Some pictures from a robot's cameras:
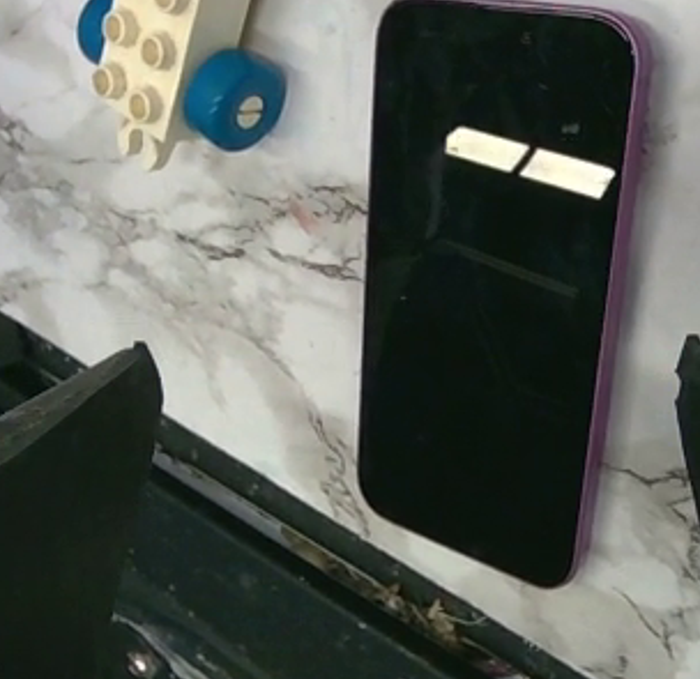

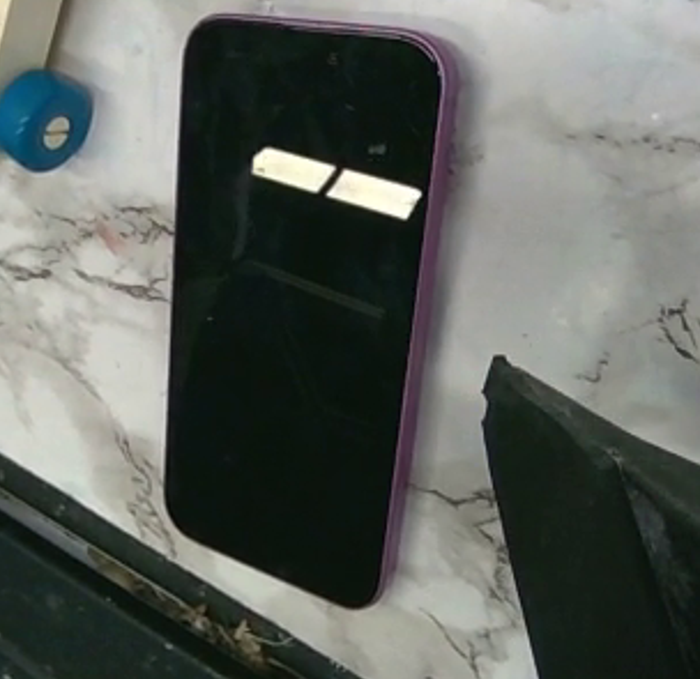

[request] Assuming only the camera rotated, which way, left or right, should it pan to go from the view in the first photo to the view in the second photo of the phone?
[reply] right
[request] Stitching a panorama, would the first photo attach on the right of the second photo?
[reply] no
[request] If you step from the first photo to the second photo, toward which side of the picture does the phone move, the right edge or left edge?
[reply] left edge
